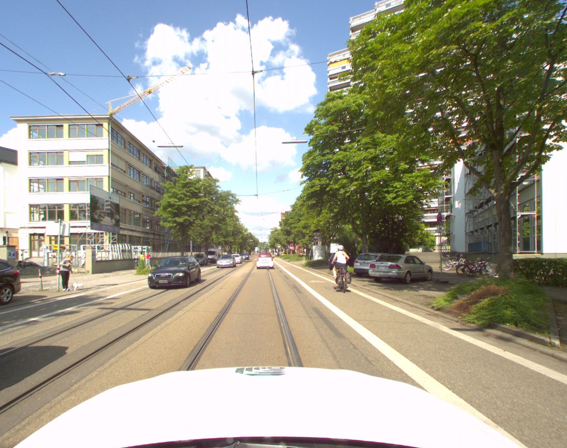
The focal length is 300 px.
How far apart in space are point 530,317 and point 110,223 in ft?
92.2

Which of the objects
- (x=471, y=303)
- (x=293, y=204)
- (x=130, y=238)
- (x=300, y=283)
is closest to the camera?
(x=471, y=303)

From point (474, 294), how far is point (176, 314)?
7116 millimetres

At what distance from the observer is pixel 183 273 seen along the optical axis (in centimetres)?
1308

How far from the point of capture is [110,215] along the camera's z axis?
84.8ft

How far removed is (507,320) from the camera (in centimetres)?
626

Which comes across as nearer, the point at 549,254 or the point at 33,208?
the point at 549,254

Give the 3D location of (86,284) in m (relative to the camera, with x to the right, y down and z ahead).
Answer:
(-10.88, 3.26, 15.55)

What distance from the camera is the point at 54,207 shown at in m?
41.2

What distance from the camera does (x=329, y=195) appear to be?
86.8 ft

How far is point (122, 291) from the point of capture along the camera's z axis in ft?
39.4

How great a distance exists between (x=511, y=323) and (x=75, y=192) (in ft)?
162

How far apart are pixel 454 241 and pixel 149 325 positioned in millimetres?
37812

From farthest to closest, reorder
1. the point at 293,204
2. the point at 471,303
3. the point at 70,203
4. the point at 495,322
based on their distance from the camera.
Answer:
1. the point at 293,204
2. the point at 70,203
3. the point at 471,303
4. the point at 495,322

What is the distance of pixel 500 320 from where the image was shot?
6309 millimetres

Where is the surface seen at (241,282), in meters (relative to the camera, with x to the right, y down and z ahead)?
(-2.15, 2.94, 15.03)

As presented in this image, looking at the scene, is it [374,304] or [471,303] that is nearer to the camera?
[471,303]

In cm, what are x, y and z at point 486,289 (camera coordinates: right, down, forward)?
(453, 147, 720)

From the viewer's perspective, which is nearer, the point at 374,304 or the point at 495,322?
the point at 495,322

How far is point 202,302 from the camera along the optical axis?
9015mm

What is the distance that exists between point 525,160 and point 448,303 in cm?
493

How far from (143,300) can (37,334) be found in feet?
13.8

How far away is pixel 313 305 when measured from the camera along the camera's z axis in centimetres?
884
